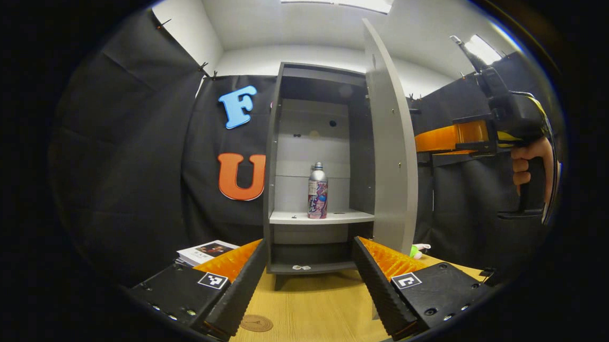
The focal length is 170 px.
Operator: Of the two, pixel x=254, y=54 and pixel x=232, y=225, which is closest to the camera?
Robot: pixel x=232, y=225
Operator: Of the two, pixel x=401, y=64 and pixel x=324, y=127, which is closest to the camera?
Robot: pixel x=324, y=127
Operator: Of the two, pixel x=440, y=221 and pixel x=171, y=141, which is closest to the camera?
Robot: pixel x=171, y=141
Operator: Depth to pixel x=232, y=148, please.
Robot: approximately 93.0 centimetres
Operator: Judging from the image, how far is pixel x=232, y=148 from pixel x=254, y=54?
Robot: approximately 159.5 centimetres
